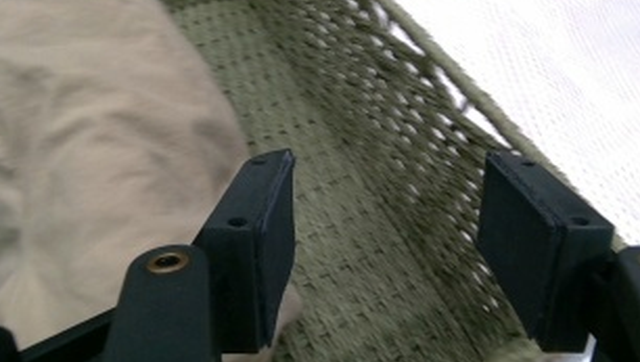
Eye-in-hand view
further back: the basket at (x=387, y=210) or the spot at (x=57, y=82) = The basket at (x=387, y=210)
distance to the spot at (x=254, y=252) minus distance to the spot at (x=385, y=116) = -0.146m
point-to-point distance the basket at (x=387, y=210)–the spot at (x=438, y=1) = 0.230m
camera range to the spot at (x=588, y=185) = 0.280m
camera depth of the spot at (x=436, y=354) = 0.218m
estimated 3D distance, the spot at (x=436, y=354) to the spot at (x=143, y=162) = 0.161m
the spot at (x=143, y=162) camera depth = 0.190m
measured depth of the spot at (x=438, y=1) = 0.395m
